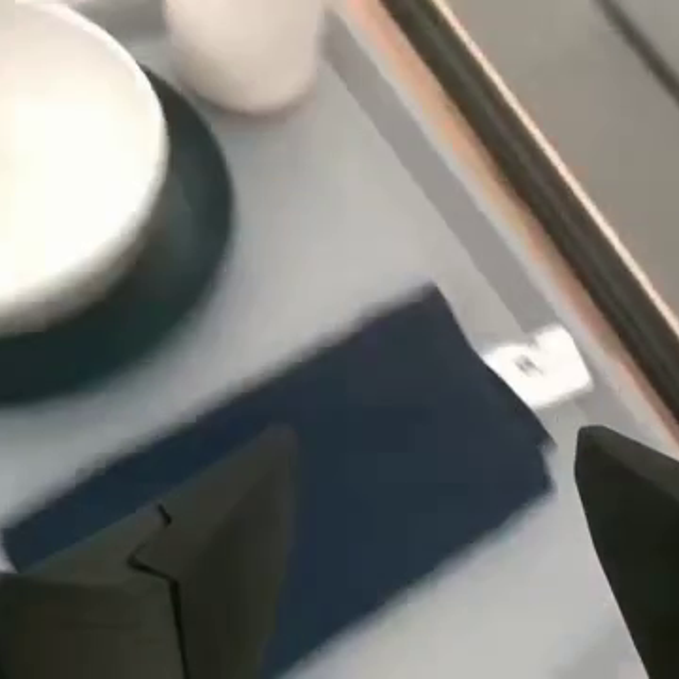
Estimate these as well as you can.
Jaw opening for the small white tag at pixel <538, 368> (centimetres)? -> about 4.0 centimetres
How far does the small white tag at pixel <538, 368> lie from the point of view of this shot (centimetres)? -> about 32.4 centimetres
